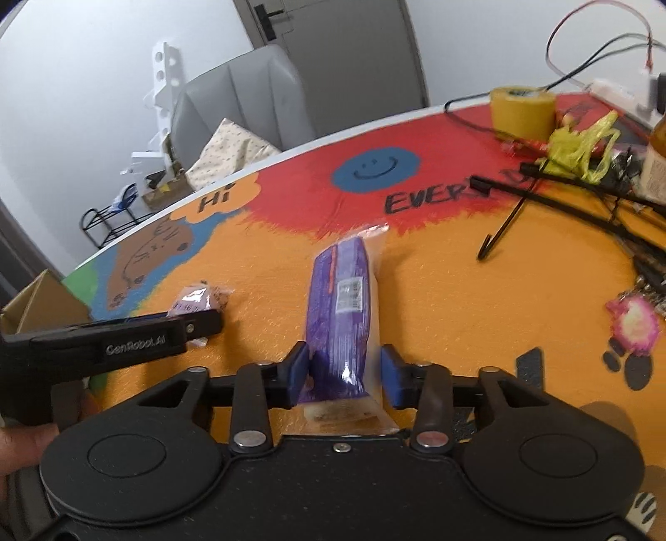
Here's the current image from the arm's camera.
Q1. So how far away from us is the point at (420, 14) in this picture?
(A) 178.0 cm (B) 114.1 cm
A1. B

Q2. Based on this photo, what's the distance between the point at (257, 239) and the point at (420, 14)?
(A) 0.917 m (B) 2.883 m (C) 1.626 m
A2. C

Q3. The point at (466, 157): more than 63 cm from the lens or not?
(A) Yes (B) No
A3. B

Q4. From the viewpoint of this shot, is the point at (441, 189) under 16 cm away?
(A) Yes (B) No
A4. B

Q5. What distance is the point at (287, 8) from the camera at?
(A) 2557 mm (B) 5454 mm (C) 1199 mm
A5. C

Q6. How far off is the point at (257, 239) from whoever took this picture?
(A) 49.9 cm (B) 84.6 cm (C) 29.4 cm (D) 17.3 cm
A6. C

